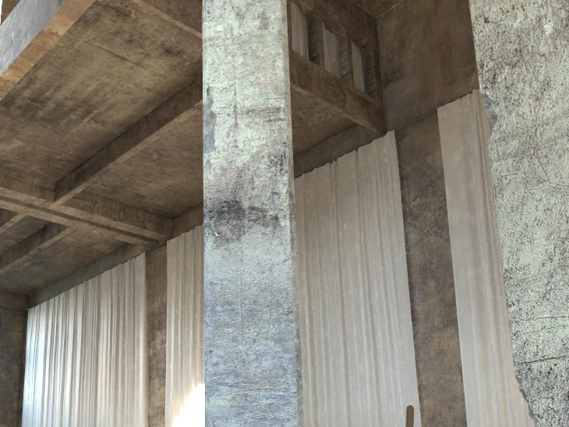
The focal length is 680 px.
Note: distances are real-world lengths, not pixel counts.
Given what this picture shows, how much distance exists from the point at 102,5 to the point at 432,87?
251 inches

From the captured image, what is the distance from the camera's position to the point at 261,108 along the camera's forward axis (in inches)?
103

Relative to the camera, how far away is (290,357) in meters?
2.24

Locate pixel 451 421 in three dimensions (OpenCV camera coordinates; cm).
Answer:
(290, 358, 1164)

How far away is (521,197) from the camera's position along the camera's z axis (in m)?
2.46

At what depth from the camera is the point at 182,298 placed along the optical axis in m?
17.9

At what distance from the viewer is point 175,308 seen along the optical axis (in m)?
18.0

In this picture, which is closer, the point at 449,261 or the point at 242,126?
the point at 242,126

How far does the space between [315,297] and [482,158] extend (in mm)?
4318

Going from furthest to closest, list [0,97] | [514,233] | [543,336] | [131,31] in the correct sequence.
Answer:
1. [131,31]
2. [0,97]
3. [514,233]
4. [543,336]

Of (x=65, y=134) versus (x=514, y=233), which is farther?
(x=65, y=134)

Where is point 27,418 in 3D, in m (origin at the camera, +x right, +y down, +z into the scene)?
(-8.99, 7.07, 22.74)

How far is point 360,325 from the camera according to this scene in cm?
1345

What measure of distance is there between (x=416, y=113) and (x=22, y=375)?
1754 cm

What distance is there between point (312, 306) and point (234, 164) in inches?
482

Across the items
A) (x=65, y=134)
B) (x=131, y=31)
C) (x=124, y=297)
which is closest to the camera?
(x=131, y=31)

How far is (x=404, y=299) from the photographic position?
42.3ft

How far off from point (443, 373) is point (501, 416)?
1451 mm

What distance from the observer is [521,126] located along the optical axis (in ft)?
8.34

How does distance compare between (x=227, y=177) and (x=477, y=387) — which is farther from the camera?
(x=477, y=387)

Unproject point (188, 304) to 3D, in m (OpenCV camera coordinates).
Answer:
(-2.51, 2.36, 17.67)

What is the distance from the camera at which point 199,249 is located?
1784 cm

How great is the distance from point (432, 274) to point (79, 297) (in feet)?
43.7
